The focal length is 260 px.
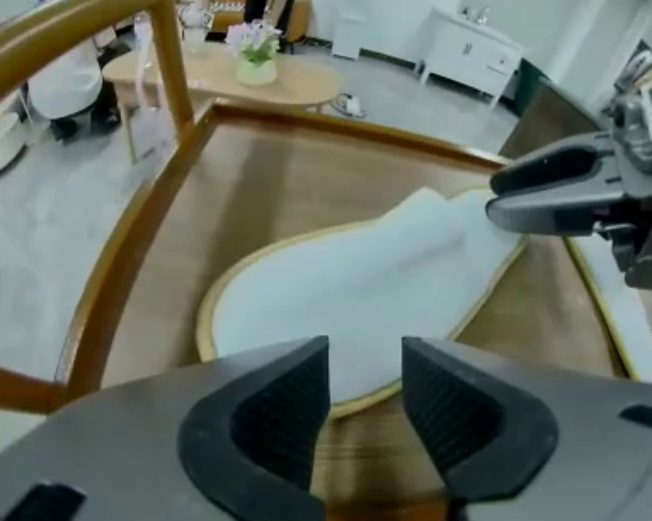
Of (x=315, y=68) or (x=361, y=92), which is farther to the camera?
(x=361, y=92)

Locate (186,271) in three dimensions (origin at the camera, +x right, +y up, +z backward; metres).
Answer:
(-0.087, -0.009, -0.155)

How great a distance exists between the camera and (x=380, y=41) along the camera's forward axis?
222.2 centimetres

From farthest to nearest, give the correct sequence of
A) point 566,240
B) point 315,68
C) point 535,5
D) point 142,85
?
1. point 535,5
2. point 315,68
3. point 142,85
4. point 566,240

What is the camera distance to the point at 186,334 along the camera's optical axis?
0.139 metres

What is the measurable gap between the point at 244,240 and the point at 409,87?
2.629 metres

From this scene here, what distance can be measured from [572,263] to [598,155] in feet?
0.432

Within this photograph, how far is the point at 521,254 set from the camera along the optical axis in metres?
0.198

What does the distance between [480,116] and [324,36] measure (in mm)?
1998

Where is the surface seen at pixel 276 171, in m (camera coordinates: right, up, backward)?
(-0.042, 0.072, -0.202)

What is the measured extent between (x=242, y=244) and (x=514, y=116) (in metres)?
3.513

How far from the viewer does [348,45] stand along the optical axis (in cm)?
212.2

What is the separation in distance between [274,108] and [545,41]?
13.038 feet

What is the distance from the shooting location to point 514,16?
163.4cm

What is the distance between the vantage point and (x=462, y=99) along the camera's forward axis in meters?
2.170

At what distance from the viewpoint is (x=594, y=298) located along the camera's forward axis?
0.592ft

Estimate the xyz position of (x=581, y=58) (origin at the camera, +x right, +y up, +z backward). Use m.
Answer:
(3.301, 2.541, -1.713)

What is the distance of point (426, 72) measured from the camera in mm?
2112

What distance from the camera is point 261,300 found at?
123mm

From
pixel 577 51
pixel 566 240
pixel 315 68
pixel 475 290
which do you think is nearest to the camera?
pixel 475 290

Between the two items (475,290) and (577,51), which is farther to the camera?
(577,51)

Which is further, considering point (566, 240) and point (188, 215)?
point (566, 240)

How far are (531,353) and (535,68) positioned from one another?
3348 millimetres
